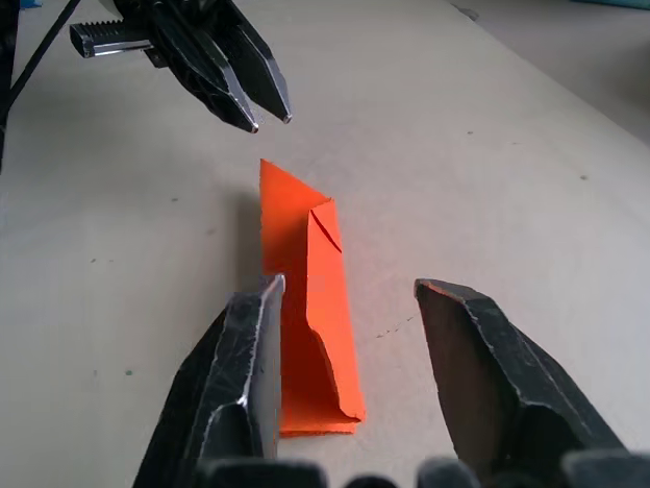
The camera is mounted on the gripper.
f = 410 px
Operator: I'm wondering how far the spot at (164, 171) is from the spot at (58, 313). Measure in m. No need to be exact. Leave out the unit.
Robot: 0.10
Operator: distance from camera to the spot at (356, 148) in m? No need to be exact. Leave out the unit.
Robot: 0.27
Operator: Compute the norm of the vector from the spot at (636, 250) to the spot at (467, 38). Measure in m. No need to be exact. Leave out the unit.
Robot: 0.24
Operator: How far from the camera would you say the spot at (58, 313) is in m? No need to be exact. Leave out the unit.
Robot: 0.20
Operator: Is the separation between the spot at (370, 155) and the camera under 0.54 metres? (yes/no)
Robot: yes
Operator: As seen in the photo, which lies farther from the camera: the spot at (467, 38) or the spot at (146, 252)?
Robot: spot at (467, 38)
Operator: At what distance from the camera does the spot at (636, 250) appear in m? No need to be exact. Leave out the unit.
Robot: 0.22
